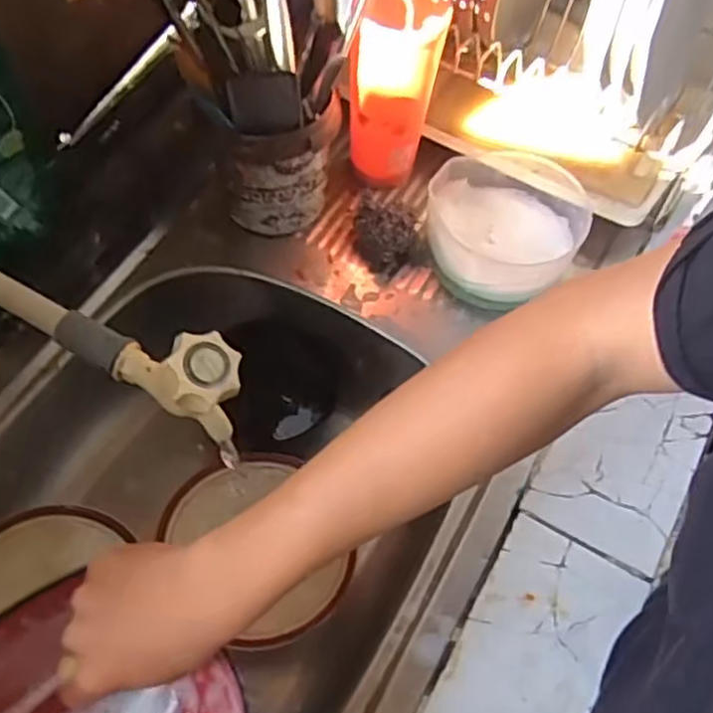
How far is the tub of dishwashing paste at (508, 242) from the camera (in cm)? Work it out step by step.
Edge pixels: (424, 225), (591, 225)
Real size ≈ 16.5 cm
Size in the image = 591 − 424 = 167 px
Focal length ≈ 710 px
Distance = focal length × real size / size in the image = 710 × 16.5 / 167 = 70.1 cm
